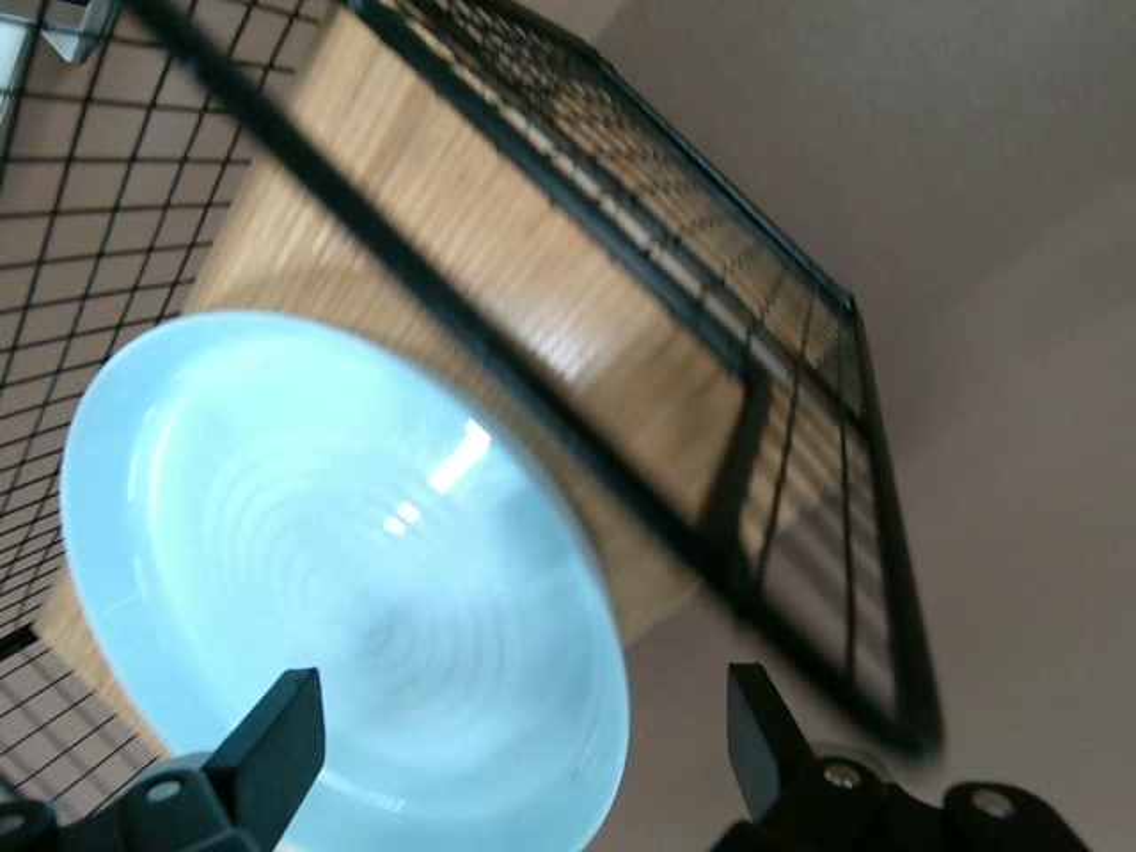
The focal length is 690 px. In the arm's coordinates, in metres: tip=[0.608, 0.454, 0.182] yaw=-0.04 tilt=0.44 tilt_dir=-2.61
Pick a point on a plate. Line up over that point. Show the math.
Plate: pixel (338, 584)
Spot straight below the gripper: (555, 635)
Offset right in the image ≈ -0.068 m
Offset up in the image ≈ 0.001 m
Image right, in the arm's axes = (cos(yaw), sin(yaw)) = (cos(-0.04), sin(-0.04)) = (0.999, -0.040)
Image up, in the arm's axes = (-sin(yaw), cos(yaw)) = (0.040, 0.999)
Move = offset right × image right + offset up × image up = -0.068 × (0.999, -0.040) + 0.001 × (0.040, 0.999) = (-0.068, 0.004) m
Target = tip + move = (0.608, 0.454) + (-0.068, 0.004) = (0.540, 0.458) m
Distance to move = √((-0.068)² + 0.004²) = 0.068 m
Lined up before the move (within 0.02 m)? 0.068 ≥ 0.02, so no
